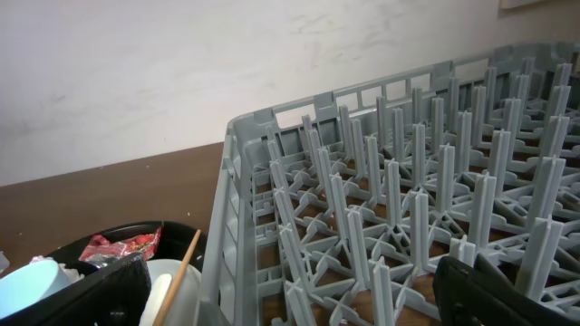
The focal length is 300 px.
**Question:** Up or down relative to the camera picture to get the arm pointing at the blue cup? Use a full sentence.
**Answer:** Going by the hand-eye camera, the hand must shift toward the blue cup down.

**Question:** find the forward offset of the blue cup from the fingertips along the tool axis
Use a full sentence.
**Answer:** For the fingertips to be even with the blue cup, the arm must advance 0.113 metres.

**Question:** The blue cup — left of the gripper or not? (yes/no)
**Answer:** yes

